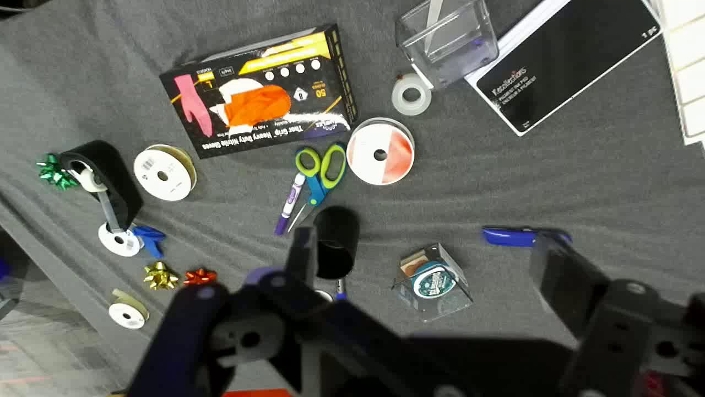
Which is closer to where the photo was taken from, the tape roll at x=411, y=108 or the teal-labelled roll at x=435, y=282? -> tape roll
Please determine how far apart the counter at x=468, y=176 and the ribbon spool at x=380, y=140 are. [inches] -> 6.0
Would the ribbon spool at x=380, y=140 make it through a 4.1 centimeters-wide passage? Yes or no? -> No.
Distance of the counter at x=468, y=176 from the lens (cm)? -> 63.0
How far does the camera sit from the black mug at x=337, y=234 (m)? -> 0.627
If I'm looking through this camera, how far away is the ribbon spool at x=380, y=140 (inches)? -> 23.3
